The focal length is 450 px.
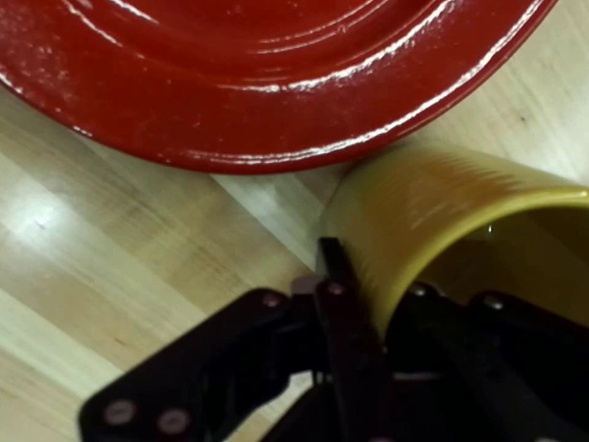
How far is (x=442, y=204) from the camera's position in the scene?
4.94 inches

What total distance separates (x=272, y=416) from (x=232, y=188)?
136 mm

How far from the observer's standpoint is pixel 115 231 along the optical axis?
0.201m

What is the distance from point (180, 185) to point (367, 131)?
0.276 feet

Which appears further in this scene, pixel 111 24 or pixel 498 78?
pixel 498 78

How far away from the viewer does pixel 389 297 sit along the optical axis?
117 millimetres

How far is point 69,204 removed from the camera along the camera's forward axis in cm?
19.3

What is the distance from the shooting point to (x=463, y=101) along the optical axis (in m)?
0.209

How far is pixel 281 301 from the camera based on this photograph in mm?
119

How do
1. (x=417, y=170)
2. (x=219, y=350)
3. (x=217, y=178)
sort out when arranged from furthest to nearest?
1. (x=217, y=178)
2. (x=417, y=170)
3. (x=219, y=350)

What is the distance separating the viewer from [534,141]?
0.222 metres

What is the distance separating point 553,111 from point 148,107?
18.4 cm

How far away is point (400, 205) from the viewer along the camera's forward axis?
14.1cm

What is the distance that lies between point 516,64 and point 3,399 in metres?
0.295

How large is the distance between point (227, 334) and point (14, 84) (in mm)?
121

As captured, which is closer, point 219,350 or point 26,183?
point 219,350

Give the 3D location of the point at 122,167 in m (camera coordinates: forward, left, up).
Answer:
(0.192, 0.075, 0.023)

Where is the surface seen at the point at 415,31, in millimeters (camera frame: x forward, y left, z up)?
(179, -47, 74)

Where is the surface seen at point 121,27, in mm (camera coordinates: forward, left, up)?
(166, 65, 72)

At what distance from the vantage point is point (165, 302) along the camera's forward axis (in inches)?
8.58

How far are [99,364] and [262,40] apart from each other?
0.572 ft

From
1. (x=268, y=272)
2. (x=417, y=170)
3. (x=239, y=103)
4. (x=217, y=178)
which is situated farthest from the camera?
(x=268, y=272)

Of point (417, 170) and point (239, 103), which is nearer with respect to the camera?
point (417, 170)
